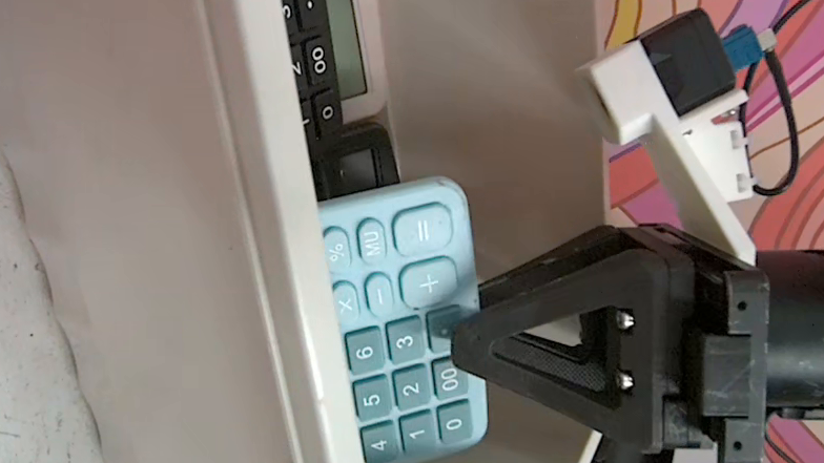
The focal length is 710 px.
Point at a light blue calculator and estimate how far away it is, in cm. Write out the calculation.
Pixel: (395, 231)
Opposite edges: (388, 186), (435, 458)
Size in the image = √((435 - 388)² + (458 - 186)²) = 276 px
Actual size ≈ 10.2 cm
Depth = focal length · actual size / size in the image = 710 · 10.2 / 276 = 26.2 cm
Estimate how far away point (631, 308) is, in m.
0.248
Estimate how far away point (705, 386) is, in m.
0.239
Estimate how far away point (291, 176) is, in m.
0.141
